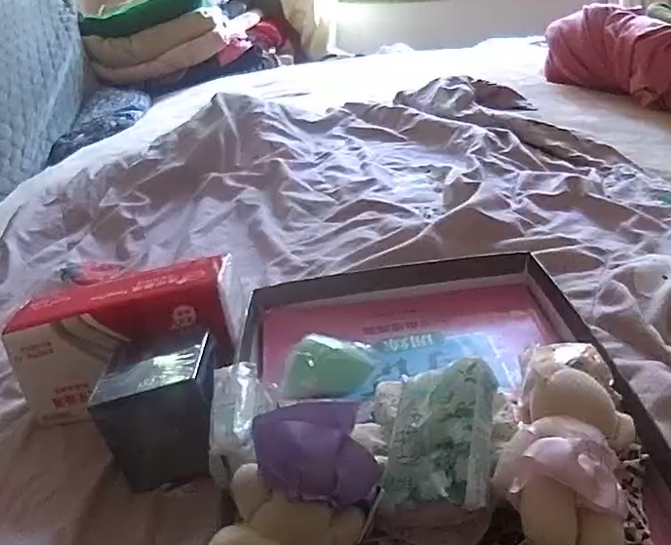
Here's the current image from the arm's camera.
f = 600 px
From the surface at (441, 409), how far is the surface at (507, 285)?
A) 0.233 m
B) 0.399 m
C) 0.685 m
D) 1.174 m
A

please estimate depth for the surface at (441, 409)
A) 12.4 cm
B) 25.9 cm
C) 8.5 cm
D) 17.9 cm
B

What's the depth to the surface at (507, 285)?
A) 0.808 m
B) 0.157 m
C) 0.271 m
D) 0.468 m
D

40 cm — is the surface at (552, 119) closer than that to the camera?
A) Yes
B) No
B

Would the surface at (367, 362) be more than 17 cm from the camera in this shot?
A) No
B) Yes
B

